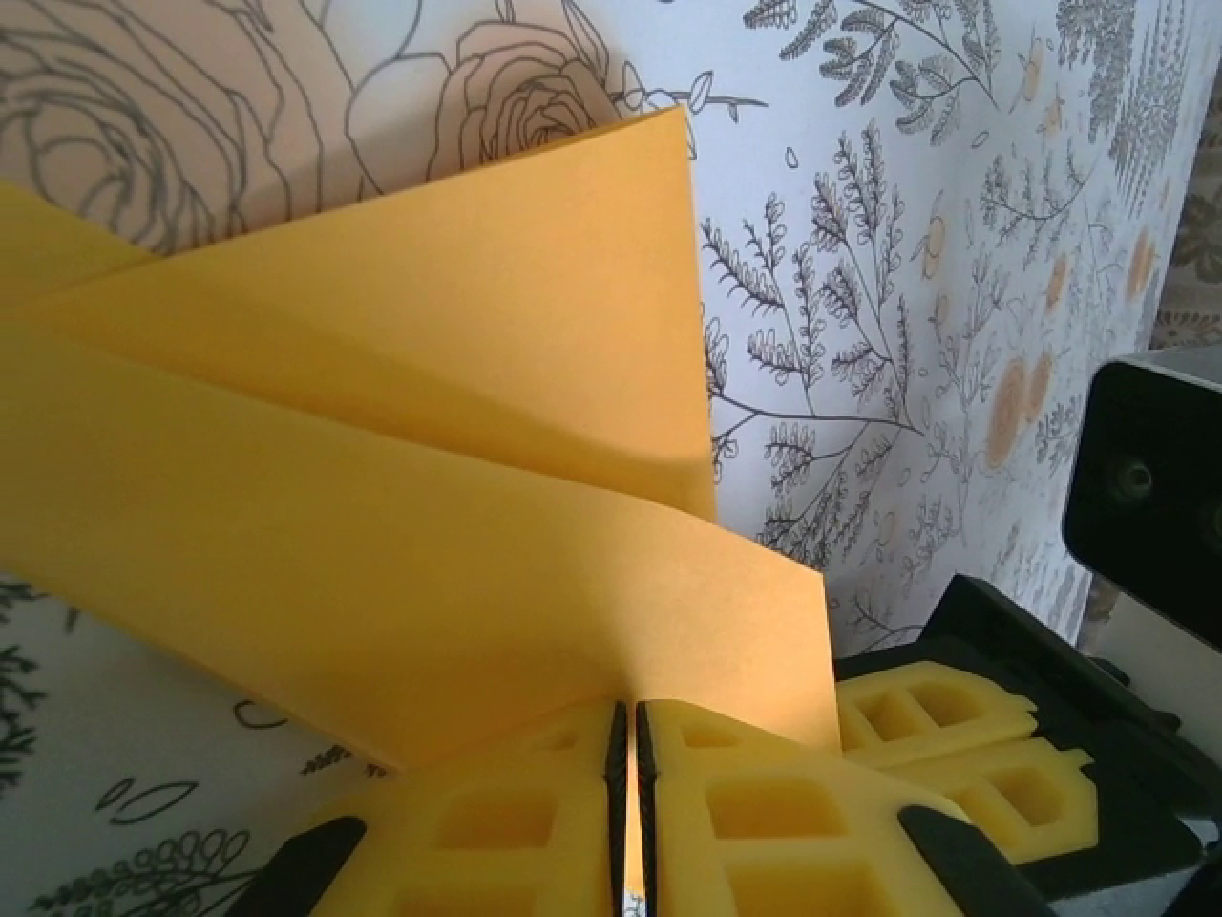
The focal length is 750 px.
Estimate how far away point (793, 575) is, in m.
0.097
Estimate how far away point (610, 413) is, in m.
0.087
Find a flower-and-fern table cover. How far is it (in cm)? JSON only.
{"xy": [940, 182], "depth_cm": 16.1}
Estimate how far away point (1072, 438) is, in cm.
35.5
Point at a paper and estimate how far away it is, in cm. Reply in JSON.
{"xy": [401, 591], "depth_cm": 6.9}
